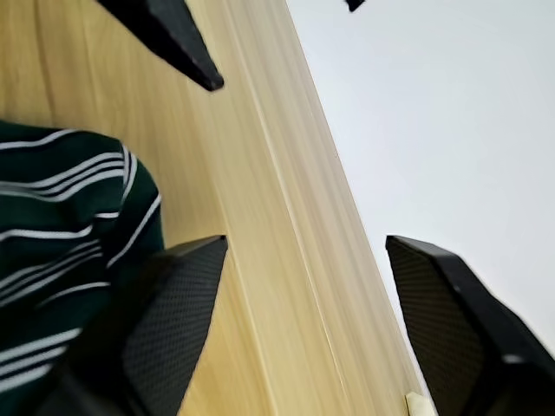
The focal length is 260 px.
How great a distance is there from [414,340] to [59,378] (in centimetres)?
8.6

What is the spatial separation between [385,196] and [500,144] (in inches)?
8.70

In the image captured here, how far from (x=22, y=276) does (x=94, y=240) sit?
0.030 metres

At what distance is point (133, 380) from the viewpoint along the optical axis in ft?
0.187

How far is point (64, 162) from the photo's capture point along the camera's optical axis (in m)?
0.127

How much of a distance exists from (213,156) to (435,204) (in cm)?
49.5

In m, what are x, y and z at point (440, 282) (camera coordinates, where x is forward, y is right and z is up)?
(0.063, 0.038, -0.015)

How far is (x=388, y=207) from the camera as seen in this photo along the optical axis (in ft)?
1.952

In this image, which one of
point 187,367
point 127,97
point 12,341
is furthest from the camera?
point 127,97

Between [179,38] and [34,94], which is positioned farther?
[34,94]

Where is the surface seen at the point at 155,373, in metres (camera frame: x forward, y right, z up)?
(0.063, -0.030, -0.036)

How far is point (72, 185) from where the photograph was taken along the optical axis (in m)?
0.126

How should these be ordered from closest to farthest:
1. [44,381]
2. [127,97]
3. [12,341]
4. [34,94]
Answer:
1. [44,381]
2. [12,341]
3. [34,94]
4. [127,97]

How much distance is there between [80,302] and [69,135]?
8.1cm

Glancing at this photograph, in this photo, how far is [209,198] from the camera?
0.734 ft

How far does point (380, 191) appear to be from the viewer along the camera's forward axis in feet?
1.951

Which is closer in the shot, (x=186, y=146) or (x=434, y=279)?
(x=434, y=279)

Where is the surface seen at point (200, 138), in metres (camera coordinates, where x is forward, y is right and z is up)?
(0.239, -0.073, 0.075)

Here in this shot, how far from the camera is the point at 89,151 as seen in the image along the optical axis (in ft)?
0.444

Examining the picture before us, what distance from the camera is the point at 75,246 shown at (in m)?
0.123

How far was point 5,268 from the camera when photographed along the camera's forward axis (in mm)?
101

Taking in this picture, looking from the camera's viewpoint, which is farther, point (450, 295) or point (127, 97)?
point (127, 97)

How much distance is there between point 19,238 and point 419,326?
15.0 cm
